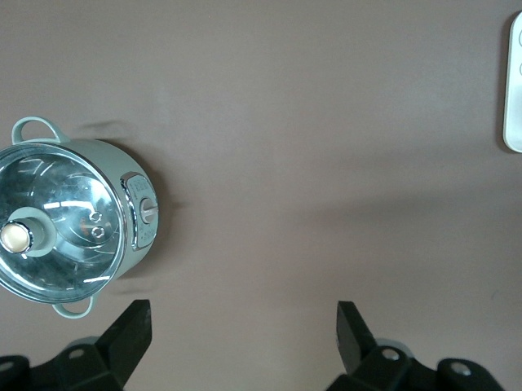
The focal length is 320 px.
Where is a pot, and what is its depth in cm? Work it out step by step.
Location: (78, 201)
Edges: (28, 299), (102, 141)
Size in pixels = sqrt((102 - 28)^2 + (299 - 141)^2) = 174 px
True size: about 26.4 cm
Distance = focal length * true size / size in pixels = 320 * 26.4 / 174 = 48.6 cm
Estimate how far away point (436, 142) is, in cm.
52.8
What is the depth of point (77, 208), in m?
0.507
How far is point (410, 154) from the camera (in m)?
0.534
